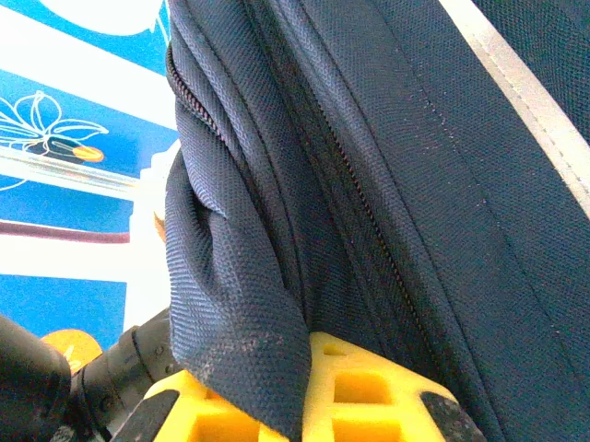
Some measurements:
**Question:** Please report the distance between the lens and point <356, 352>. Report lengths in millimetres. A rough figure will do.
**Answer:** I'd estimate 78 mm.

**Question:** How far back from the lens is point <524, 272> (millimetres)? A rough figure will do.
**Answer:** 103 mm, roughly.

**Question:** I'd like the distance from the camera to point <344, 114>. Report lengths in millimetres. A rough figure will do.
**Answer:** It's roughly 88 mm from the lens.

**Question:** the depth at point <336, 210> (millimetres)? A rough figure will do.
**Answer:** I'd estimate 94 mm.

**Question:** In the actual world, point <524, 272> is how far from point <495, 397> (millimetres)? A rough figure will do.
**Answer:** I'd say 36 mm.

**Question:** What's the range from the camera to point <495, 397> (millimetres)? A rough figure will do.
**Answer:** That's 88 mm.

